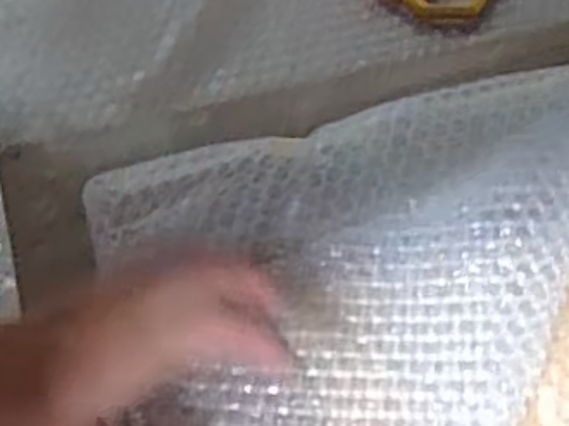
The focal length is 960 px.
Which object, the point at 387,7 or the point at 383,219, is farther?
the point at 387,7

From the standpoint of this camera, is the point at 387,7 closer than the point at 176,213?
No

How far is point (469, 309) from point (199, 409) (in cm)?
14.2

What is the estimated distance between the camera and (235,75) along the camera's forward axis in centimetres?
62.1

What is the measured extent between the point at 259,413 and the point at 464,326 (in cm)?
10.9

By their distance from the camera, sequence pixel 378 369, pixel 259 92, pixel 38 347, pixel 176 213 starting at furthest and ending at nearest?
pixel 259 92, pixel 176 213, pixel 378 369, pixel 38 347

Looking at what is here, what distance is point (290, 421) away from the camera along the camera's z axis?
0.467m

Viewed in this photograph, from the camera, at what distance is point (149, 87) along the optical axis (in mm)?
618

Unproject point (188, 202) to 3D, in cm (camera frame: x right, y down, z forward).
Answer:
(-5.3, -0.6, 53.6)

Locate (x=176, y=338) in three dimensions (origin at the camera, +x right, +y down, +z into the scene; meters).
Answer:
(-0.045, 0.052, 0.403)

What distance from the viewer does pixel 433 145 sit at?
0.534 meters

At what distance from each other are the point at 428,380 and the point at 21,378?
0.192 m

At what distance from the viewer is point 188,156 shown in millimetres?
550

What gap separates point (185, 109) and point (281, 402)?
8.85 inches

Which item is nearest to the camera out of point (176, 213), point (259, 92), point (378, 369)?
point (378, 369)

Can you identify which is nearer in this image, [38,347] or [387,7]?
[38,347]

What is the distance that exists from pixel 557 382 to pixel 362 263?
114mm

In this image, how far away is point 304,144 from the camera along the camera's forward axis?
55.3cm

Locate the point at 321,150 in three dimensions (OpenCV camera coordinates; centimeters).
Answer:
(2.1, -3.6, 54.6)

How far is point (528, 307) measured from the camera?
0.473 meters

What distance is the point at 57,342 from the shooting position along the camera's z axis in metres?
0.393

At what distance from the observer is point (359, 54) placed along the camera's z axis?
24.66 inches

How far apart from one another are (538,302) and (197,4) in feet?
1.014
